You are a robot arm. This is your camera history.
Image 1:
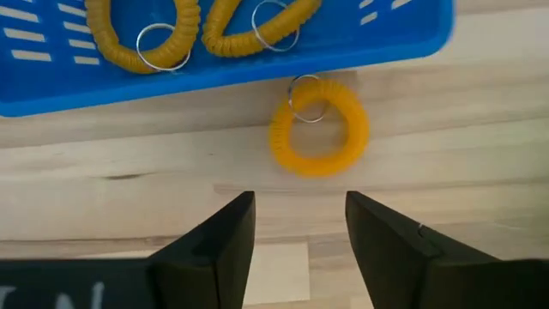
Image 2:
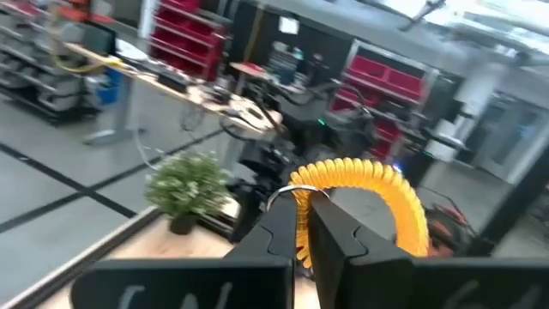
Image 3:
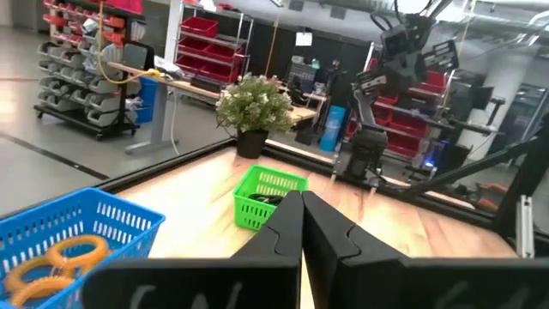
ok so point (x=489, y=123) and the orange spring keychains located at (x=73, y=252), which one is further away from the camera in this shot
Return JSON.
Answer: {"answer": "point (x=489, y=123)"}
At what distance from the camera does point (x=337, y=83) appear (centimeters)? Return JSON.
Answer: {"answer_cm": 498.1}
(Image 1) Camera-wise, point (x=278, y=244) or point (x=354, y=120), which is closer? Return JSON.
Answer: {"answer": "point (x=354, y=120)"}
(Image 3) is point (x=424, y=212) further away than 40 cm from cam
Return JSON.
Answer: {"answer": true}
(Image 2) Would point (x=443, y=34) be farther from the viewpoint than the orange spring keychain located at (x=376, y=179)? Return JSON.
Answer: {"answer": true}
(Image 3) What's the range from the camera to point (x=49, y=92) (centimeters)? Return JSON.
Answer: {"answer_cm": 285.0}
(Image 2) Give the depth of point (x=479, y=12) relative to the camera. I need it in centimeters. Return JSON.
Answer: {"answer_cm": 407.6}
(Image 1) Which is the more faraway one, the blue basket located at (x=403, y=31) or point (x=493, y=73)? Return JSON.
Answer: {"answer": "point (x=493, y=73)"}
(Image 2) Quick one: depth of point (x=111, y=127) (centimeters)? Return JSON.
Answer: {"answer_cm": 290.2}
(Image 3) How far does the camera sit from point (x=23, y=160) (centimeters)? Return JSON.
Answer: {"answer_cm": 208.4}
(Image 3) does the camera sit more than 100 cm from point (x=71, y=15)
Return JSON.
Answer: {"answer": true}
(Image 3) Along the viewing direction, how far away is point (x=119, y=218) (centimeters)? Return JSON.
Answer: {"answer_cm": 33.5}
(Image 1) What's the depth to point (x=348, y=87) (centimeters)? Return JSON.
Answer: {"answer_cm": 14.4}
